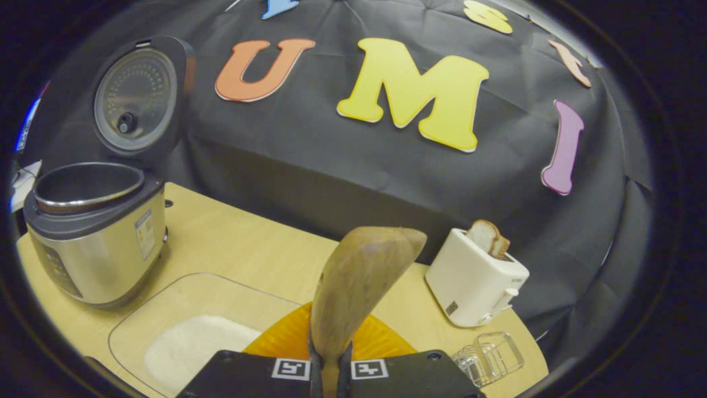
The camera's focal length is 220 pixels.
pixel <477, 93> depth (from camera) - 44.9 cm
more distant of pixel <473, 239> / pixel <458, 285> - pixel <473, 239>
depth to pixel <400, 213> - 55.1 cm
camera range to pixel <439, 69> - 46.3 cm
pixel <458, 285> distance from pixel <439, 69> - 58.3 cm
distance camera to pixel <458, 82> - 45.7 cm
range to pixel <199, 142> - 61.3 cm
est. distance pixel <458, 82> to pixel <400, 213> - 43.1 cm
